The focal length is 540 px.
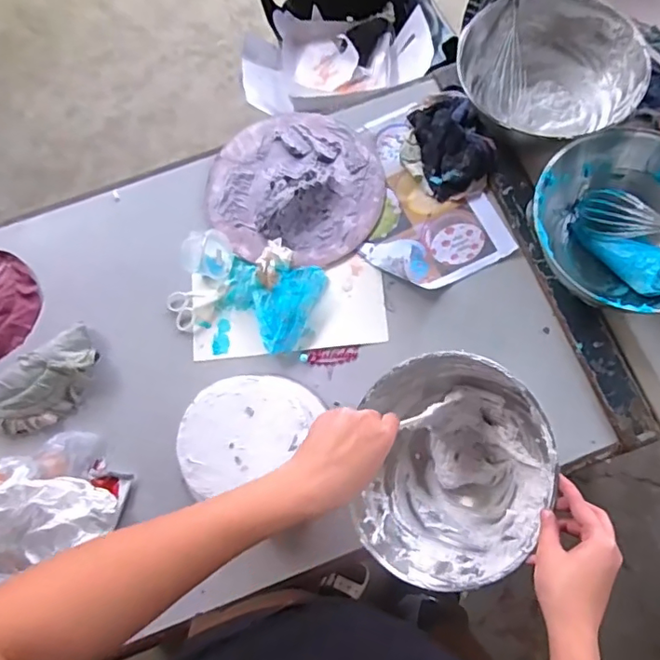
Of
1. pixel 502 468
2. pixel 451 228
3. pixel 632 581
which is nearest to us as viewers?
pixel 502 468

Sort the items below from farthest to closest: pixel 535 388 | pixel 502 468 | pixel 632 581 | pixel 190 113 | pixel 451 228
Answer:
pixel 190 113 → pixel 632 581 → pixel 451 228 → pixel 535 388 → pixel 502 468

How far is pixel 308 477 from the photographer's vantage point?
0.403m

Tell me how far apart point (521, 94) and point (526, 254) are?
9.09 inches

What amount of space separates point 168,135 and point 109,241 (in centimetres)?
107.6

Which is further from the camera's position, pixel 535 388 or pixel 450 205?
pixel 450 205

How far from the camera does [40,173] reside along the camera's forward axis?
158.6 cm

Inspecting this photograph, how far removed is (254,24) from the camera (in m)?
1.821

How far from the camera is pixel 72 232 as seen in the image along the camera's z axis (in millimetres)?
784

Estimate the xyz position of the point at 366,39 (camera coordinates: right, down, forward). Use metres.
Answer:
(0.084, -0.615, 1.226)

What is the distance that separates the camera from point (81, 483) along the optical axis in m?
0.682

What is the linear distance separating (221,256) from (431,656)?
542 mm

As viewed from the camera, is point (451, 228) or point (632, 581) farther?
point (632, 581)

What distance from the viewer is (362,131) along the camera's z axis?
80.5 centimetres

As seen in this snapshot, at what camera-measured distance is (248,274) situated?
74.5 cm

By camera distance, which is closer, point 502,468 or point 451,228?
point 502,468

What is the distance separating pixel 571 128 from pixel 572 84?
81 millimetres

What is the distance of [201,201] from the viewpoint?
79.2 cm

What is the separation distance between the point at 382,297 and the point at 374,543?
31.4 centimetres

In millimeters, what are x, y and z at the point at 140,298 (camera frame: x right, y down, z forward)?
(-246, -38, 755)

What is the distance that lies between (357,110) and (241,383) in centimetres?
44.4

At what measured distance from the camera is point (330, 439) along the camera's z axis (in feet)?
1.395

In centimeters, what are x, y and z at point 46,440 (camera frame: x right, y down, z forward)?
(-35.2, 14.2, 71.2)
